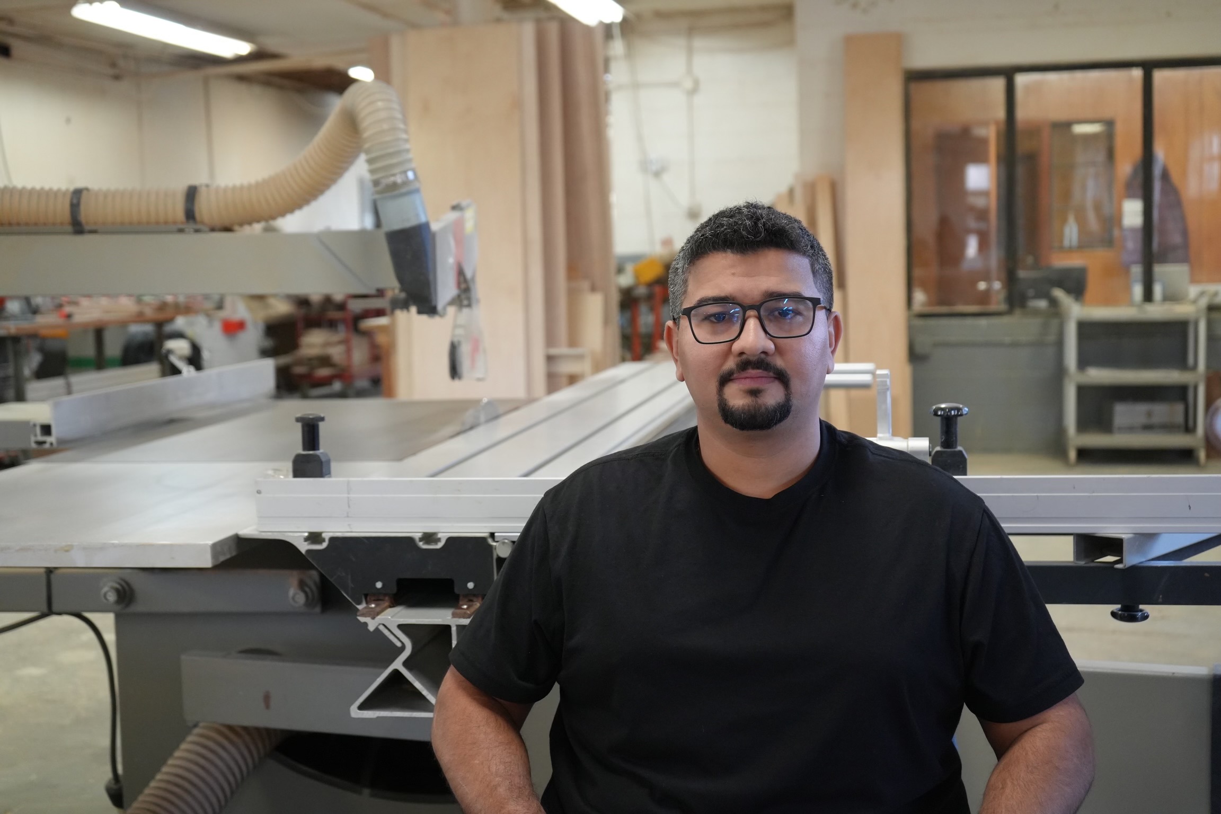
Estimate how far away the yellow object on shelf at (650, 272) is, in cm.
845.3
